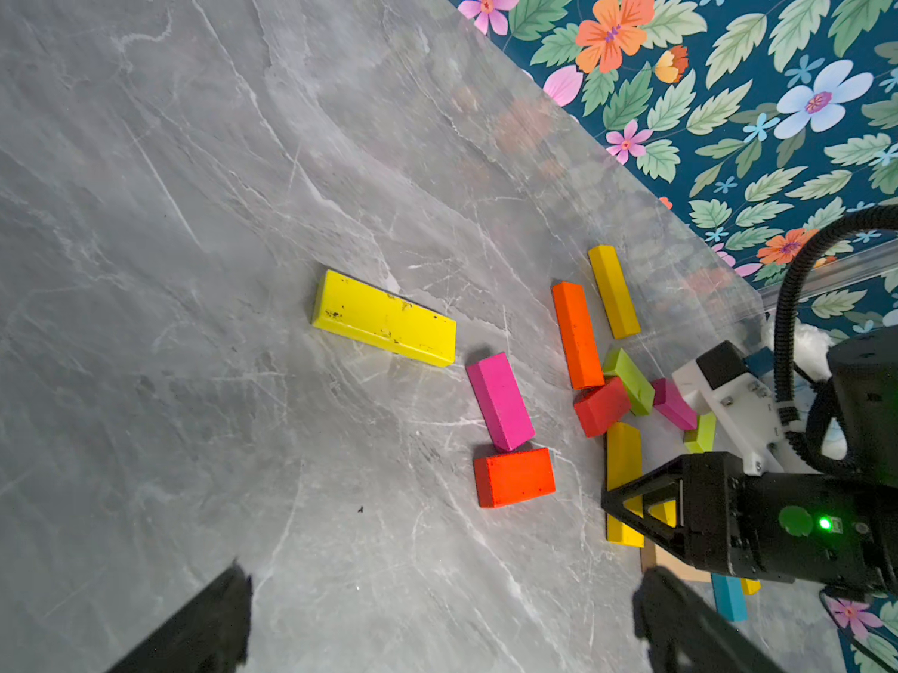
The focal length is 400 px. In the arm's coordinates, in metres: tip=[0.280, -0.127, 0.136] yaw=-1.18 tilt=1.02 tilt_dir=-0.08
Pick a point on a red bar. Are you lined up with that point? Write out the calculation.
Red bar: pixel (602, 405)
Where the gripper would land if lowered vertically: (296, 564)
Gap right in the picture ≈ 0.232 m
Gap up in the picture ≈ 0.107 m
Picture right, in the arm's axes = (cos(yaw), sin(yaw)) = (cos(-1.18), sin(-1.18)) = (0.381, -0.925)
Picture up, in the arm's axes = (-sin(yaw), cos(yaw)) = (0.925, 0.381)
Move = gap right × picture right + gap up × picture up = 0.232 × (0.381, -0.925) + 0.107 × (0.925, 0.381) = (0.187, -0.174) m
Goal = tip + move = (0.280, -0.127) + (0.187, -0.174) = (0.467, -0.301) m
Distance to move = √(0.187² + (-0.174)²) = 0.255 m
Lined up (within 0.02 m)? 0.255 ≥ 0.02, so no
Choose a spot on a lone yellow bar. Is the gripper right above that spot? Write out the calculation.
Lone yellow bar: pixel (384, 319)
Where the gripper would land if lowered vertically: (296, 564)
Gap right in the picture ≈ 0.027 m
Gap up in the picture ≈ 0.122 m
Picture right, in the arm's axes = (cos(yaw), sin(yaw)) = (cos(-1.18), sin(-1.18)) = (0.381, -0.925)
Picture up, in the arm's axes = (-sin(yaw), cos(yaw)) = (0.925, 0.381)
Move = gap right × picture right + gap up × picture up = 0.027 × (0.381, -0.925) + 0.122 × (0.925, 0.381) = (0.123, 0.022) m
Goal = tip + move = (0.280, -0.127) + (0.123, 0.022) = (0.403, -0.105) m
Distance to move = √(0.123² + 0.022²) = 0.125 m
Lined up (within 0.02 m)? 0.125 ≥ 0.02, so no
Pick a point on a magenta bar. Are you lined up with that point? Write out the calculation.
Magenta bar: pixel (499, 401)
Where the gripper would land if lowered vertically: (296, 564)
Gap right in the picture ≈ 0.115 m
Gap up in the picture ≈ 0.089 m
Picture right, in the arm's axes = (cos(yaw), sin(yaw)) = (cos(-1.18), sin(-1.18)) = (0.381, -0.925)
Picture up, in the arm's axes = (-sin(yaw), cos(yaw)) = (0.925, 0.381)
Move = gap right × picture right + gap up × picture up = 0.115 × (0.381, -0.925) + 0.089 × (0.925, 0.381) = (0.126, -0.072) m
Goal = tip + move = (0.280, -0.127) + (0.126, -0.072) = (0.406, -0.199) m
Distance to move = √(0.126² + (-0.072)²) = 0.145 m
Lined up (within 0.02 m)? 0.145 ≥ 0.02, so no
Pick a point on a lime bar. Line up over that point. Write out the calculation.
Lime bar: pixel (629, 381)
Where the gripper would land if lowered vertically: (296, 564)
Gap right in the picture ≈ 0.276 m
Gap up in the picture ≈ 0.135 m
Picture right, in the arm's axes = (cos(yaw), sin(yaw)) = (cos(-1.18), sin(-1.18)) = (0.381, -0.925)
Picture up, in the arm's axes = (-sin(yaw), cos(yaw)) = (0.925, 0.381)
Move = gap right × picture right + gap up × picture up = 0.276 × (0.381, -0.925) + 0.135 × (0.925, 0.381) = (0.230, -0.204) m
Goal = tip + move = (0.280, -0.127) + (0.230, -0.204) = (0.510, -0.331) m
Distance to move = √(0.230² + (-0.204)²) = 0.307 m
Lined up before moving (within 0.02 m)? 0.307 ≥ 0.02, so no
